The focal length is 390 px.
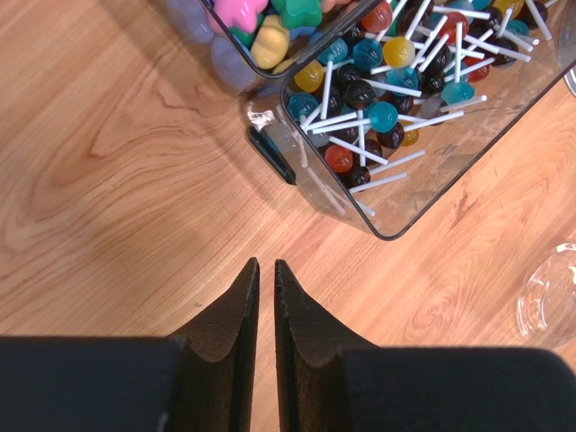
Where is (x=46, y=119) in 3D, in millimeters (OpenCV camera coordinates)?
(-105, -42, 164)

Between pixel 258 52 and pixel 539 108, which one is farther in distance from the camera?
pixel 539 108

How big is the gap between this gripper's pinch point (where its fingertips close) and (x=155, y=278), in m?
0.072

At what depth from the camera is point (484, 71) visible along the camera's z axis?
0.216m

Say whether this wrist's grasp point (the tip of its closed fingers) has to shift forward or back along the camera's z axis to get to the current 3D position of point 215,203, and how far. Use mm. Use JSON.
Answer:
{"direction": "forward", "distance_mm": 46}

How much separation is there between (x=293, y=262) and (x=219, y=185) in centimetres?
5.9

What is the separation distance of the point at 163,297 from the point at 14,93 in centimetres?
11.3

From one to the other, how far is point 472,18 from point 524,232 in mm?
144

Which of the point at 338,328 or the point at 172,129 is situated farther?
the point at 172,129

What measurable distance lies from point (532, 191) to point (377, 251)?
0.393 ft

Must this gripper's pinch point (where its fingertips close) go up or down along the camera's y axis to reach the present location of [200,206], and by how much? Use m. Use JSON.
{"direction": "up", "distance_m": 0.025}

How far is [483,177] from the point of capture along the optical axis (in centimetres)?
24.9

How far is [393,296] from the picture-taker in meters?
0.241

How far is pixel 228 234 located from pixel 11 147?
0.341 feet

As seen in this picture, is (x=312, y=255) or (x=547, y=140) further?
(x=547, y=140)

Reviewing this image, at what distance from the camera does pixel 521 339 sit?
0.285m

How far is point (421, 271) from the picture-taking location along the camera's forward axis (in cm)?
24.5

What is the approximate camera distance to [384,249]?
0.234m

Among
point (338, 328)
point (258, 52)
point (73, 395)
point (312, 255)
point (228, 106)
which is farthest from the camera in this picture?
point (312, 255)

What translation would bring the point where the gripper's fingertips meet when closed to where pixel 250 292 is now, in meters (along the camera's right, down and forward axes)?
(-0.002, 0.001, -0.041)

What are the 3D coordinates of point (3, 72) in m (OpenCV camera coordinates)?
(-0.118, -0.060, 0.156)

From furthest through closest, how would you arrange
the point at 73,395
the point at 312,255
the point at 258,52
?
1. the point at 312,255
2. the point at 258,52
3. the point at 73,395

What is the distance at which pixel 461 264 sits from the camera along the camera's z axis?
25.5 centimetres

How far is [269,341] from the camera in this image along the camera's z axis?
8.57 inches

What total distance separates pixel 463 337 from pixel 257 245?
0.528 feet

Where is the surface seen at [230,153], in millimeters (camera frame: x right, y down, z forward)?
(-29, -31, 193)

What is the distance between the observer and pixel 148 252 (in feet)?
0.615
